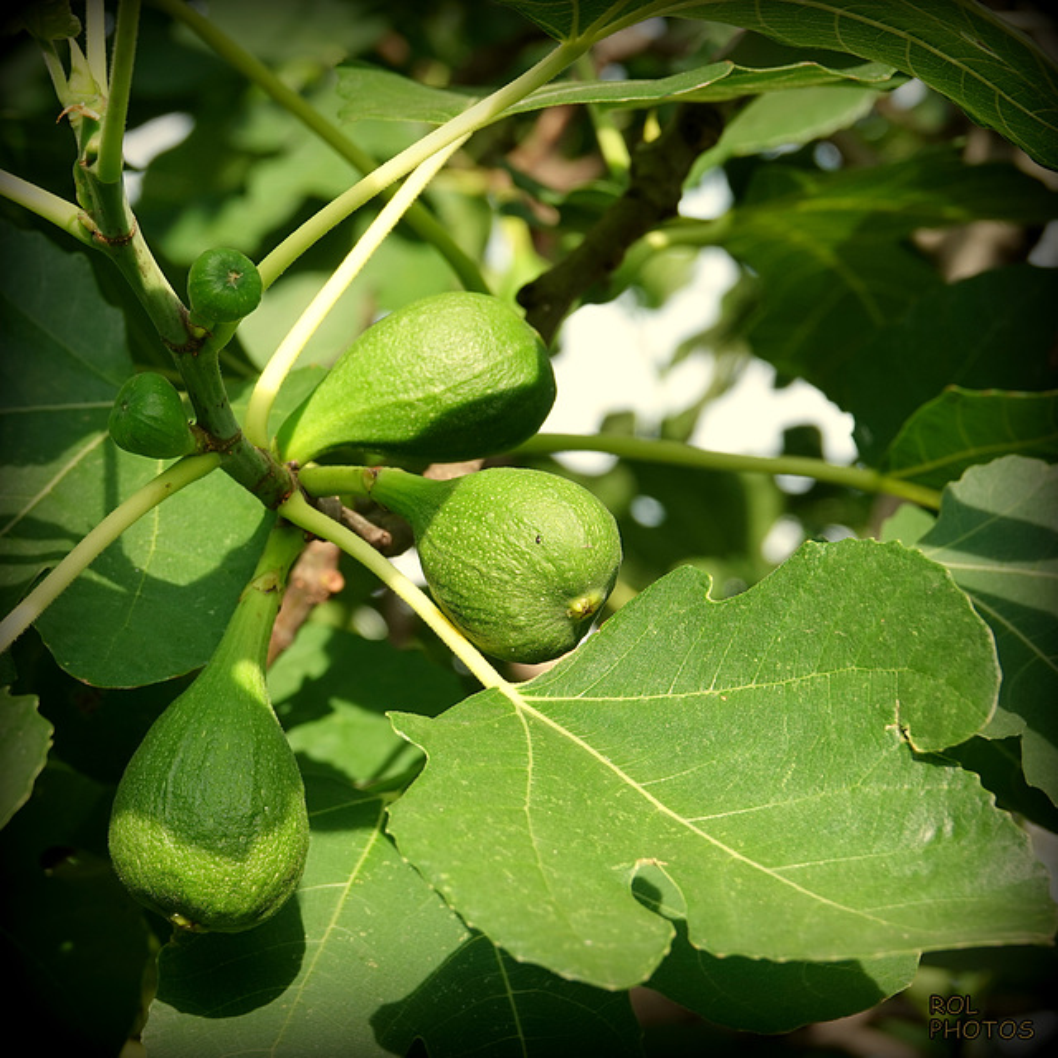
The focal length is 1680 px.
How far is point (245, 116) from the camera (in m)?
0.589
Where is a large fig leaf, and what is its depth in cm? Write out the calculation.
Location: (733, 779)
Opposite edges: (390, 824), (986, 719)
Size in the image = √((986 − 390)² + (824 − 719)²) = 605 px
True size ≈ 11.1 cm
Depth = focal length × true size ÷ size in the image = 1680 × 11.1 ÷ 605 = 30.8 cm
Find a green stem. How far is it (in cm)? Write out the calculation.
Location: (728, 463)
Opposite edges: (524, 443), (936, 493)
Size in the image = √((936 − 524)² + (493 − 443)²) = 415 px
True size ≈ 10.7 cm
Depth = focal length × true size ÷ size in the image = 1680 × 10.7 ÷ 415 = 43.3 cm
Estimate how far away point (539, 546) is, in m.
0.326
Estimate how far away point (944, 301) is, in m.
0.481
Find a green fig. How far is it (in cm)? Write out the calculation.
Location: (215, 791)
Opposite edges: (192, 929), (258, 576)
Size in the image = √((258 − 192)² + (929 − 576)²) = 359 px
True size ≈ 6.7 cm
Depth = focal length × true size ÷ size in the image = 1680 × 6.7 ÷ 359 = 31.4 cm
